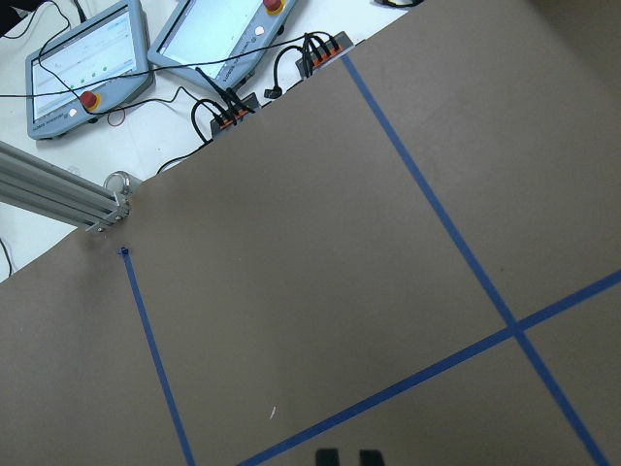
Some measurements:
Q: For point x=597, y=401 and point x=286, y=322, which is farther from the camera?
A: point x=286, y=322
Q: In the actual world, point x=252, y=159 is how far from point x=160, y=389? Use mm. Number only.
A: 320
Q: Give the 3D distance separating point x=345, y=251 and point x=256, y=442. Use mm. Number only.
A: 239
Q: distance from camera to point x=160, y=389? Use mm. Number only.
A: 568
